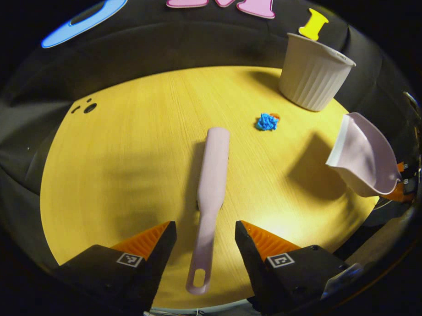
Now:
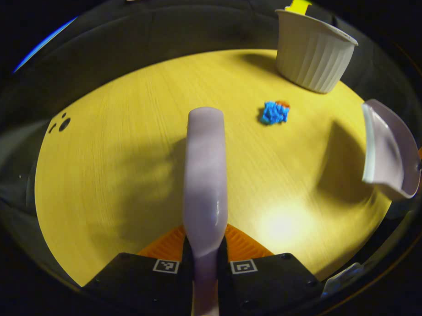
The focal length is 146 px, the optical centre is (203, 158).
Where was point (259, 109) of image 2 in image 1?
[256, 118]
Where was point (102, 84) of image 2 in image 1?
[129, 79]
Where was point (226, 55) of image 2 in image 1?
[238, 71]
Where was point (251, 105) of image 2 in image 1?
[251, 114]
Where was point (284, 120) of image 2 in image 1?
[273, 128]
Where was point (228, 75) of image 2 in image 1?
[237, 89]
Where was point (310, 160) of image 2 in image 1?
[291, 159]
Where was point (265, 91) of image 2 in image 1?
[264, 105]
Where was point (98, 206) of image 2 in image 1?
[118, 174]
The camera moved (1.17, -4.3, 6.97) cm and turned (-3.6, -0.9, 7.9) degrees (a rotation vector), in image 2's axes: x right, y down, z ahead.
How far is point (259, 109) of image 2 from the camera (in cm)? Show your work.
In image 1: (256, 118)
Lens distortion: too large to triangulate
Depth by eye ≈ 23.1 cm
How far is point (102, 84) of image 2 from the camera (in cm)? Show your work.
In image 1: (129, 79)
Lens distortion: too large to triangulate
Depth by eye ≈ 31.0 cm
